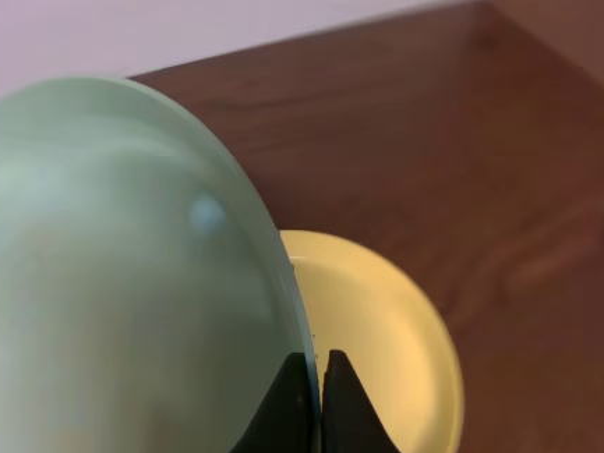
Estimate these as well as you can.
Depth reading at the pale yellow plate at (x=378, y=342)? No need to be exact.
0.29 m
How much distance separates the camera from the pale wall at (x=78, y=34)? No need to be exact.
0.37 m
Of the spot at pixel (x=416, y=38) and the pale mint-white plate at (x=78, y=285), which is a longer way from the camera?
the spot at pixel (x=416, y=38)
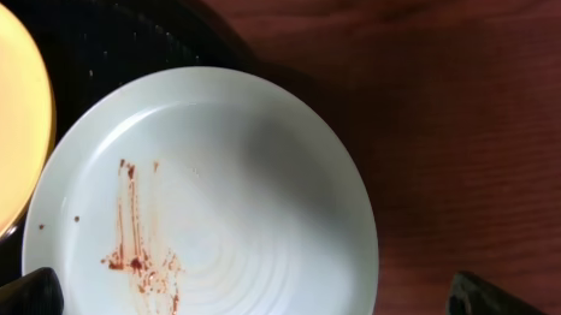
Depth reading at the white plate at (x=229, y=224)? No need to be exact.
0.22 m
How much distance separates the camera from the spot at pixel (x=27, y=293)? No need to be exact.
0.08 m
